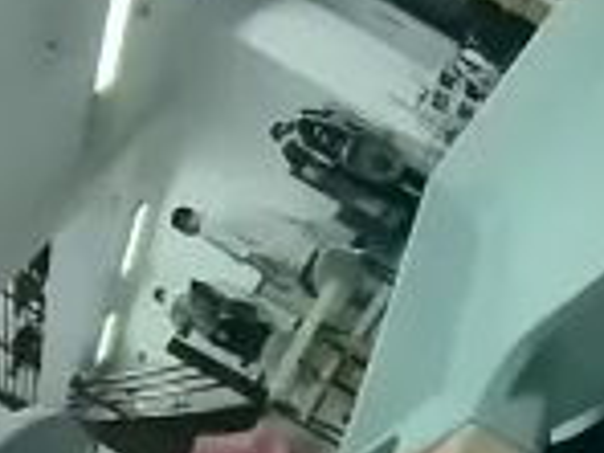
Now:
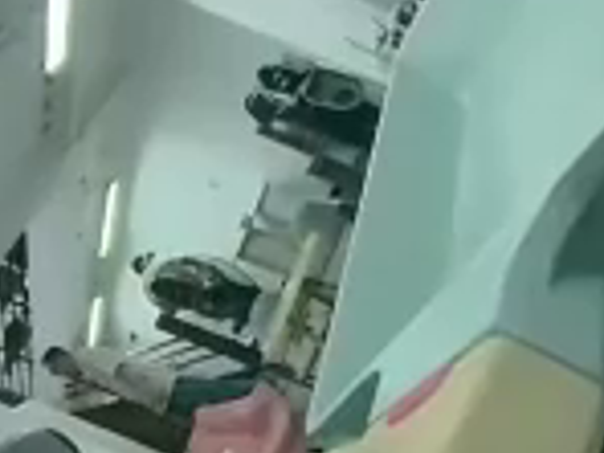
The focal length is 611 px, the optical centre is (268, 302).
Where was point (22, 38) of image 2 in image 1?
[75, 56]
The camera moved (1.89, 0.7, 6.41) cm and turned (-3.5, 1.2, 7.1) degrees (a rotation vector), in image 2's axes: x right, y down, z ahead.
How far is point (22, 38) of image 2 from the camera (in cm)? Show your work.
Same point in image 1: (75, 56)
Lens distortion: too large to triangulate
Depth: about 404.0 cm
